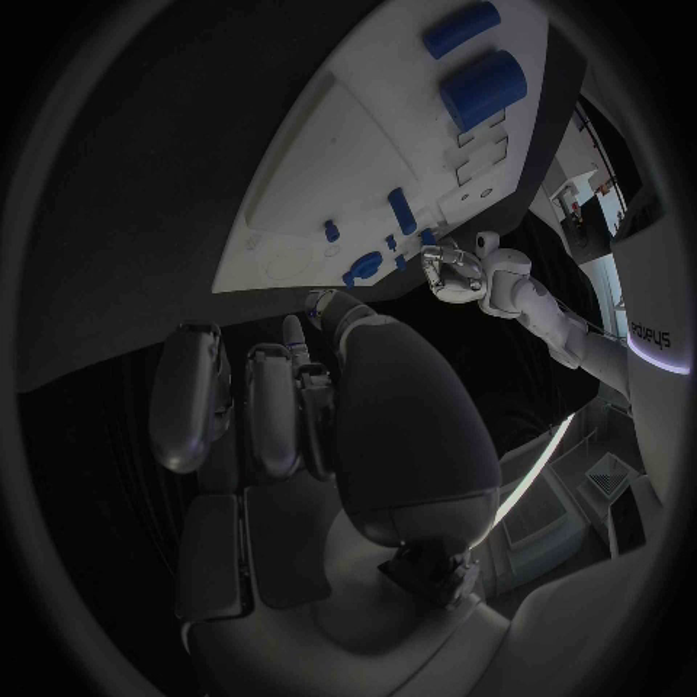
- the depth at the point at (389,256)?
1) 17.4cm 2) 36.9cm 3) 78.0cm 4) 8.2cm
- 2
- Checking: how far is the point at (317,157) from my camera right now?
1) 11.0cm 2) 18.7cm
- 1
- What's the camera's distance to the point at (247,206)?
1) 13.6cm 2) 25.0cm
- 1
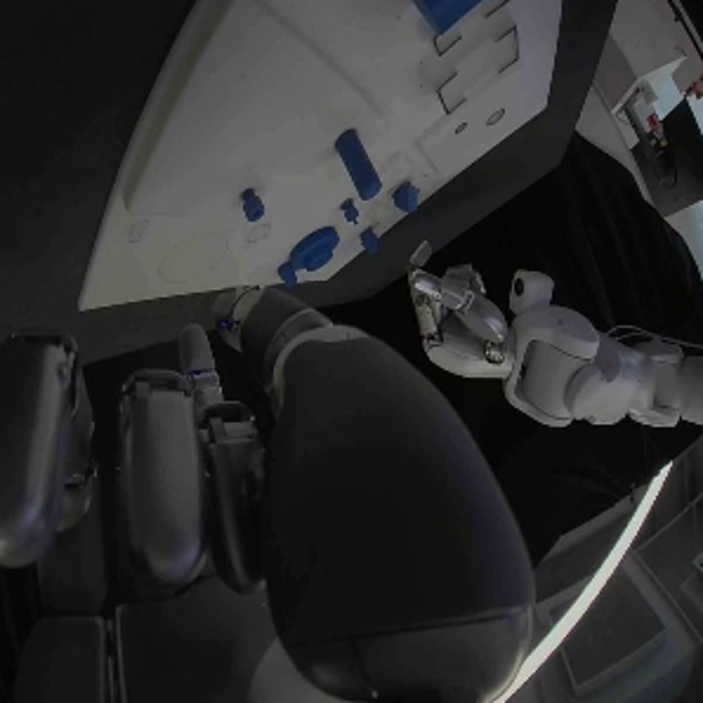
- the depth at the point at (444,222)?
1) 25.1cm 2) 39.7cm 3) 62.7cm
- 3
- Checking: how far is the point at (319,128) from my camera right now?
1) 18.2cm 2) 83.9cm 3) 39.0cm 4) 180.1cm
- 1
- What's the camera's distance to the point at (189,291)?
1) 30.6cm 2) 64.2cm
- 1
